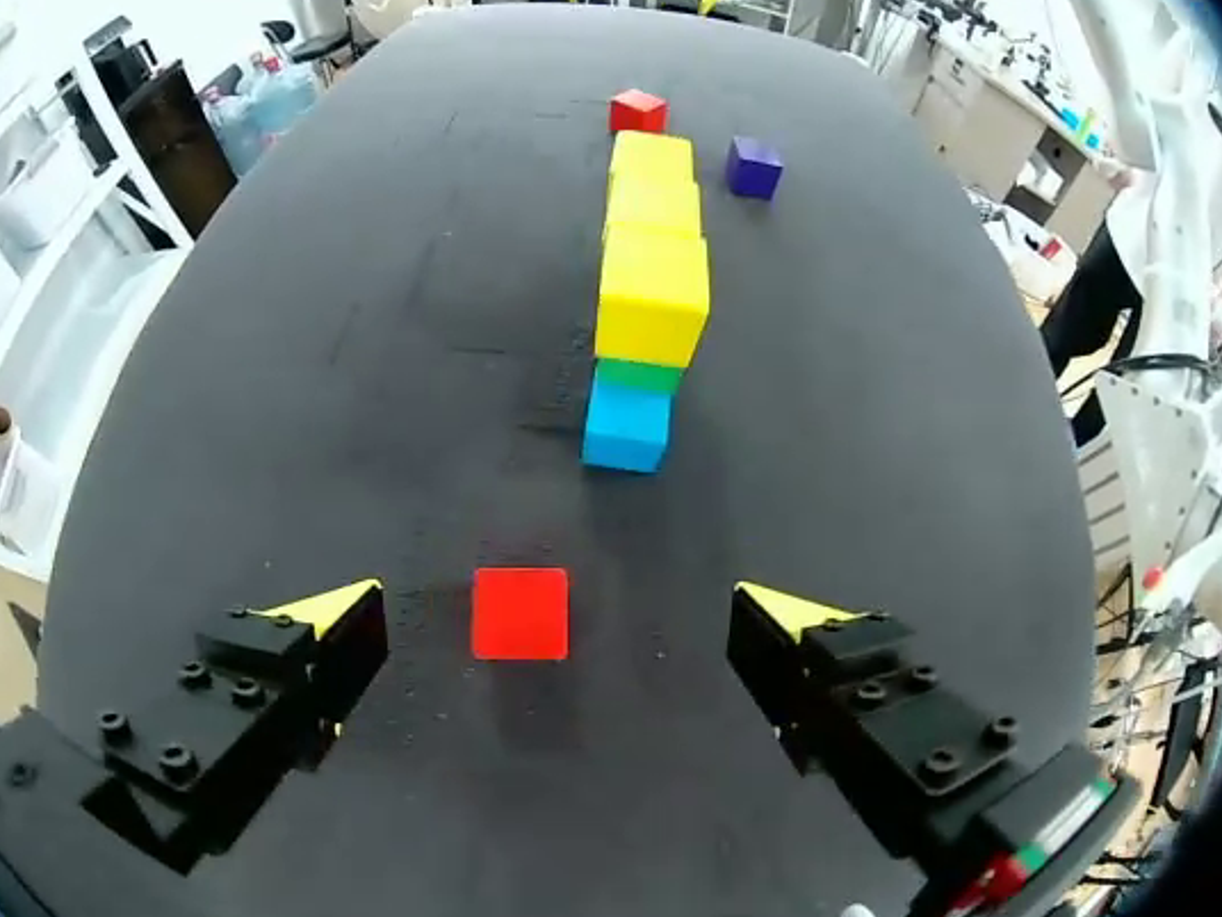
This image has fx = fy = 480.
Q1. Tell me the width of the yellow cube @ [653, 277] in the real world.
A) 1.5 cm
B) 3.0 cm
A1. B

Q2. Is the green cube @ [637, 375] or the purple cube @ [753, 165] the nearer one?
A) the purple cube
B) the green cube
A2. B

